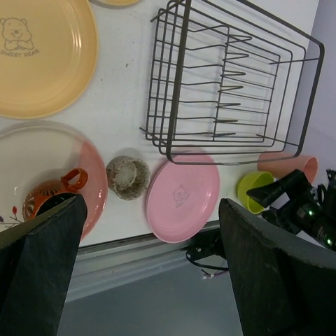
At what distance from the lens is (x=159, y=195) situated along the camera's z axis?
1.795 feet

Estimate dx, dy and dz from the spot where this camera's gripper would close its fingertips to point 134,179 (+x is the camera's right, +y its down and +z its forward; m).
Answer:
(-0.052, 0.002, 0.351)

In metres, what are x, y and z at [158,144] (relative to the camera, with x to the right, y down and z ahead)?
(-0.018, -0.044, 0.521)

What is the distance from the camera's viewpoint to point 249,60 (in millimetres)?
618

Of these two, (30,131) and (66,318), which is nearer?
(30,131)

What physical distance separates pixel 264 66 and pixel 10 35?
54.3 centimetres

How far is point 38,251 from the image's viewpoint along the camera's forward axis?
9.5 cm

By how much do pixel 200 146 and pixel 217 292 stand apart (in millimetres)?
457

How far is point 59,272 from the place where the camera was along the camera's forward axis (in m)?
0.114

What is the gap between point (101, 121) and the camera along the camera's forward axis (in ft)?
1.431

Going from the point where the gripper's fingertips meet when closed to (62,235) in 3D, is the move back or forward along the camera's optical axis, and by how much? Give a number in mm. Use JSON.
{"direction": "back", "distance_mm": 32}

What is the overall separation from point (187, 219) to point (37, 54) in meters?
0.429

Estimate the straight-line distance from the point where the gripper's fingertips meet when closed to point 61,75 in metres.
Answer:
0.305

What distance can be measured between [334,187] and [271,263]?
438mm

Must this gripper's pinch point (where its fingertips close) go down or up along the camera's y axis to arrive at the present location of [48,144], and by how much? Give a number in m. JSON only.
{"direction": "up", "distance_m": 0.052}

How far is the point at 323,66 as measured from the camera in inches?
30.31

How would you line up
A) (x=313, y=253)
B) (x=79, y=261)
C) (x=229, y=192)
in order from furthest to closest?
(x=229, y=192) → (x=79, y=261) → (x=313, y=253)

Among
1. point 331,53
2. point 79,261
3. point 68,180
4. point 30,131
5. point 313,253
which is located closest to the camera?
point 313,253

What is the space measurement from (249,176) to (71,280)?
1.560 feet

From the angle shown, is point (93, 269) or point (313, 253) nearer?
point (313, 253)

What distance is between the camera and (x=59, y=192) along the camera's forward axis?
0.355 meters

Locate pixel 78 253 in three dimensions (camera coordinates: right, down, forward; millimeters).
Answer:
(-157, 149, 473)

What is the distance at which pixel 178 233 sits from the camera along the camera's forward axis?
59.9cm

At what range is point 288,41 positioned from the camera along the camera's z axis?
26.45 inches

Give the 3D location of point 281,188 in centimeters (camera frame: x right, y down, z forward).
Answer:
(22.1, 3.9, 54.0)

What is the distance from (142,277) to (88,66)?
429mm

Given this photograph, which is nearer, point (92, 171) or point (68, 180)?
point (68, 180)
